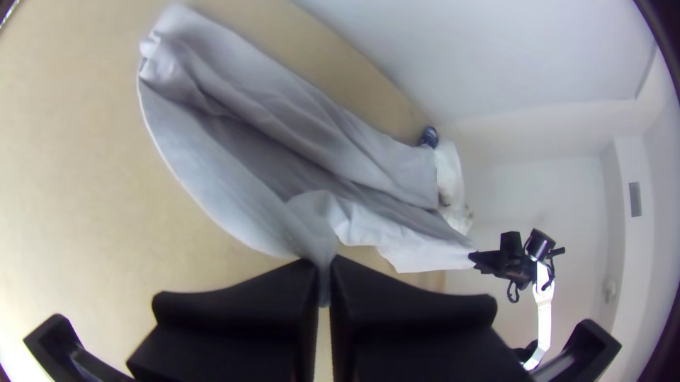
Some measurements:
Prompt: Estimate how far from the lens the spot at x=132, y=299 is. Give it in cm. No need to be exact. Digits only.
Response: 16

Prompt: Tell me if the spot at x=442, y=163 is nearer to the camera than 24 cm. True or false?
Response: false

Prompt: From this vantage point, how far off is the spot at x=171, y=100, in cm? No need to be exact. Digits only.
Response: 20

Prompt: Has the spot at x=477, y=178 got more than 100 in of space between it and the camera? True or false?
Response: false

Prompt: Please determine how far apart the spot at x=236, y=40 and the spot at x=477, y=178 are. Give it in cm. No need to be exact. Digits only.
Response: 204

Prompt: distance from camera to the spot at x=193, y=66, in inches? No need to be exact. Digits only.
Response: 8

